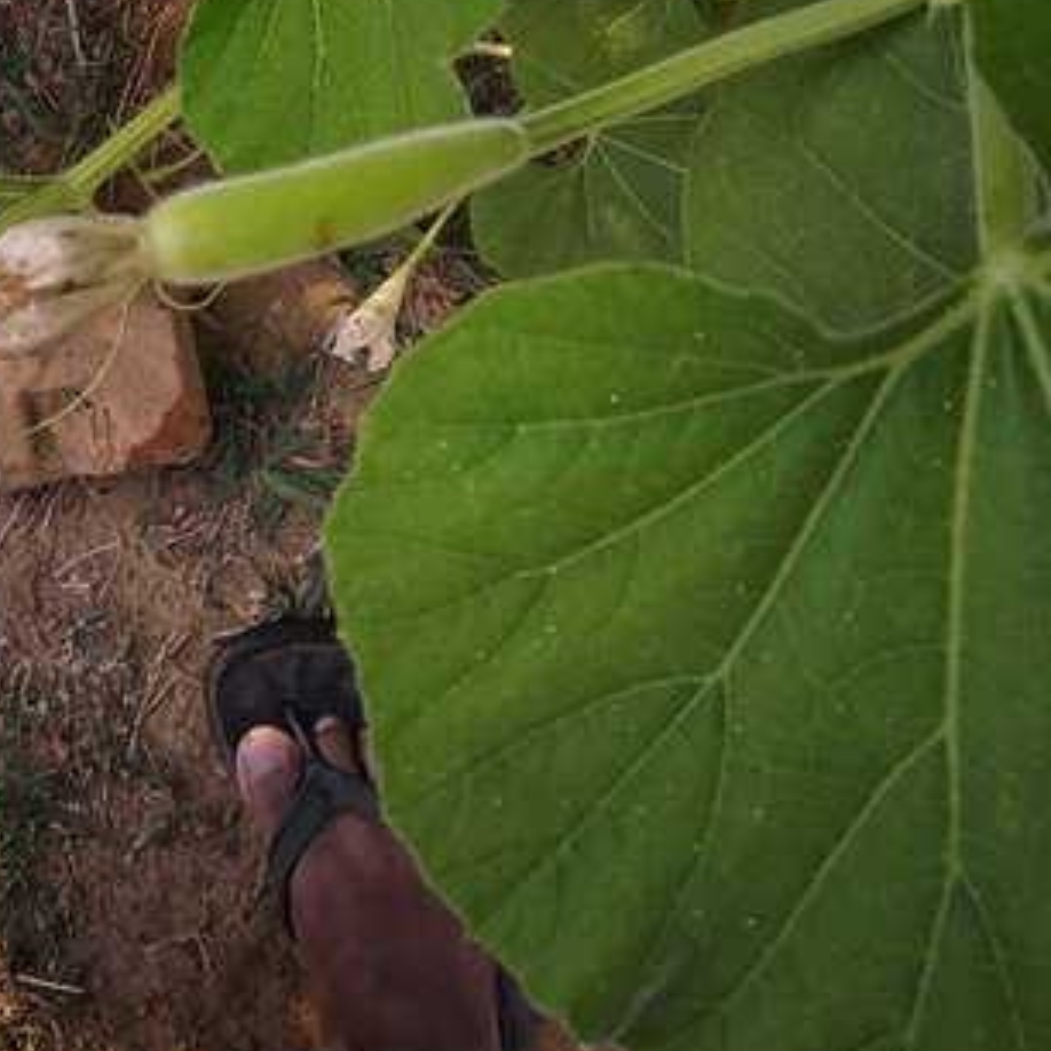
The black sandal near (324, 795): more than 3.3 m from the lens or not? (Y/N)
N.

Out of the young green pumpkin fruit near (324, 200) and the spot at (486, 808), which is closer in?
young green pumpkin fruit near (324, 200)

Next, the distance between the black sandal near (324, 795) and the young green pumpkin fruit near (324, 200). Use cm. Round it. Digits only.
94

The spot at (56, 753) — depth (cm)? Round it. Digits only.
150

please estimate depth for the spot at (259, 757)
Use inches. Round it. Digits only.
60

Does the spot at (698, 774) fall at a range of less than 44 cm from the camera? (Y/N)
N.

